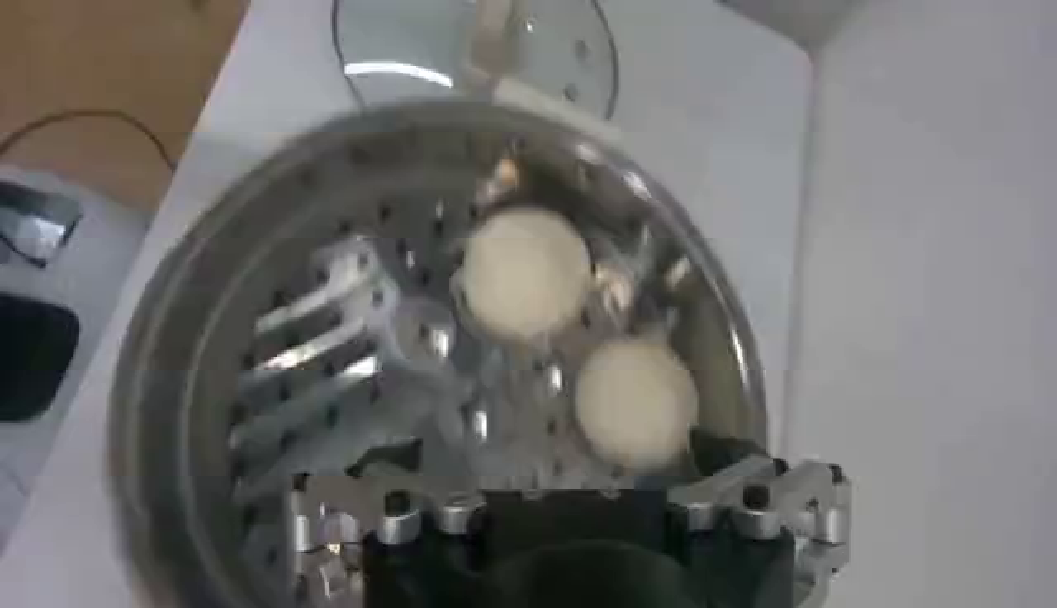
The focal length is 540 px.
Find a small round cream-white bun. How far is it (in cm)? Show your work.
Pixel: (636, 392)
Endpoints: (635, 337), (635, 470)
Size in pixels = 470 - 337 = 133 px
Real size: about 7.5 cm
Distance from the camera = focal length * real size / size in pixels = 540 * 7.5 / 133 = 30.5 cm
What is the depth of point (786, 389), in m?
0.553
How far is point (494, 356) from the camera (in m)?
0.314
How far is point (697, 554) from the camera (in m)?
0.113
